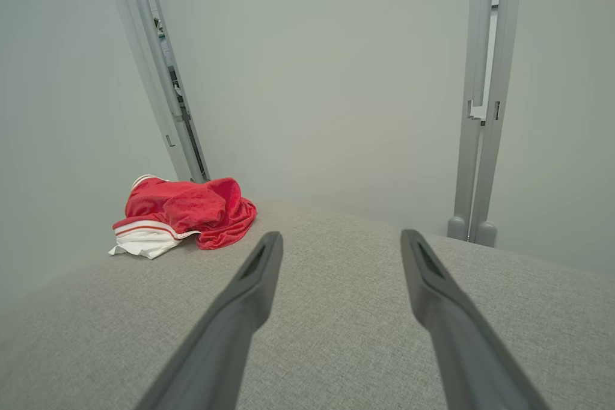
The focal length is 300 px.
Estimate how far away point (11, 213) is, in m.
0.665
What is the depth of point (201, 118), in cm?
115.0
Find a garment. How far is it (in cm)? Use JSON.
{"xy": [177, 211], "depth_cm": 44.9}
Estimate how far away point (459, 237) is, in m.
0.726
